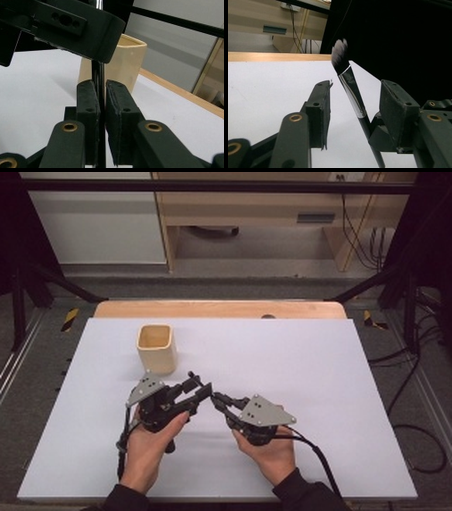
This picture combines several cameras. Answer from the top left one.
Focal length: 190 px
Q1. Depth estimate for the cup located at (126, 60), please.
Options: 7.8 centimetres | 29.6 centimetres | 15.2 centimetres
A1. 29.6 centimetres

Q2. Estimate the distance from the camera to point (23, 120).
Options: 11.7 centimetres | 25.2 centimetres | 5.4 centimetres | 2.5 centimetres
A2. 25.2 centimetres

Q3. Point (106, 126) and point (211, 40): which is further from the camera?
Options: point (106, 126) | point (211, 40)
A3. point (211, 40)

Q4. depth of point (215, 67)
Options: 213.7 centimetres | 140.2 centimetres | 496.9 centimetres | 325.9 centimetres
A4. 140.2 centimetres

Q5. In this picture, how far from the camera is point (210, 90)?
Options: 167.7 centimetres | 82.7 centimetres | 339.9 centimetres
A5. 167.7 centimetres

